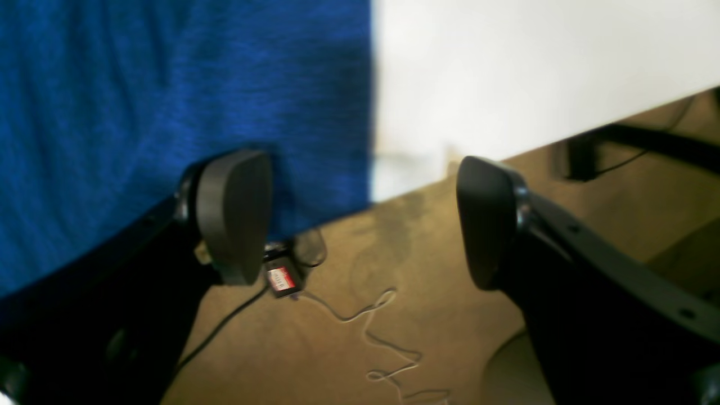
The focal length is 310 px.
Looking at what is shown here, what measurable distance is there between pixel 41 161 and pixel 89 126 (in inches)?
0.98

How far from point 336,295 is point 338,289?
0.93 inches

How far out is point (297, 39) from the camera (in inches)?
4.50

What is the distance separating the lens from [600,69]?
13.1 cm

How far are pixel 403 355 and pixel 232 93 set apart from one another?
45.11 inches

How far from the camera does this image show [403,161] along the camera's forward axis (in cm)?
13.5

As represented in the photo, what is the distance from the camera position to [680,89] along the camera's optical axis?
0.137 m

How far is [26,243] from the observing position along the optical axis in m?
0.129

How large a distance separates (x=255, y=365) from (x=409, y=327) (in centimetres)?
53.8

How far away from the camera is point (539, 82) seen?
13.0 centimetres

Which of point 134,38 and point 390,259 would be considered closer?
point 134,38

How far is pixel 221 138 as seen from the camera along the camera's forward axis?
122 mm

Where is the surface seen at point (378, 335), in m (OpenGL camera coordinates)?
(0.058, -0.447, -1.038)

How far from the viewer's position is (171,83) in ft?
0.375

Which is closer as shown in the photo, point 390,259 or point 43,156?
point 43,156

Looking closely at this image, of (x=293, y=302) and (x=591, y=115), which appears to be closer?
(x=591, y=115)

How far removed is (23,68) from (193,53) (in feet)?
0.194

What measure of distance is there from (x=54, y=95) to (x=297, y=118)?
0.287ft

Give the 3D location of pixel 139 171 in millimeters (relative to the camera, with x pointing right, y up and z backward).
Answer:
(-87, 12, -121)

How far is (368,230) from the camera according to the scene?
0.897m

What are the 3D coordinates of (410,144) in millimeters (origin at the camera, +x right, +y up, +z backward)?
(22, 25, -133)
